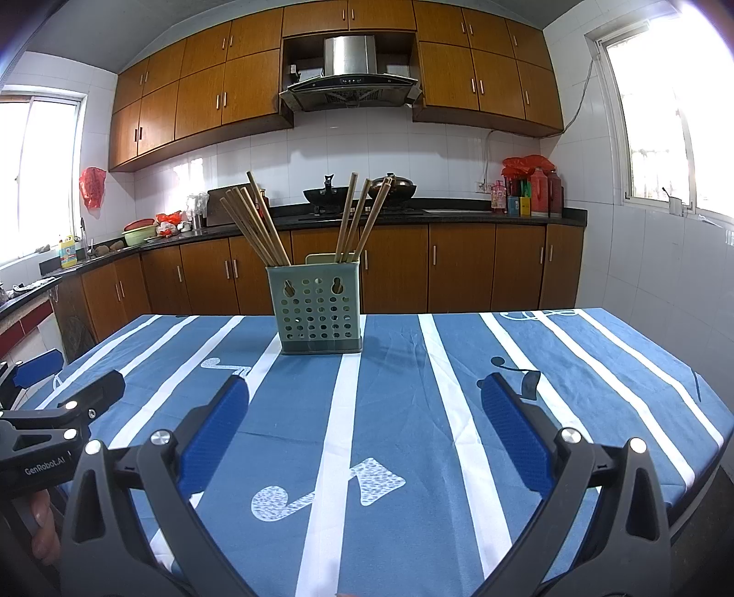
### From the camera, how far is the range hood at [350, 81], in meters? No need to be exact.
About 1.32 m.

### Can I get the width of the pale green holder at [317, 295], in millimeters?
About 128 mm.

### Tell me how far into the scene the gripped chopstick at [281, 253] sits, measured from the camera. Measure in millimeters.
About 371 mm.

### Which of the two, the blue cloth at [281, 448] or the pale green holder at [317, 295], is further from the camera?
The pale green holder.

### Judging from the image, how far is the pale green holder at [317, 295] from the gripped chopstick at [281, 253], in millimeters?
About 79 mm.

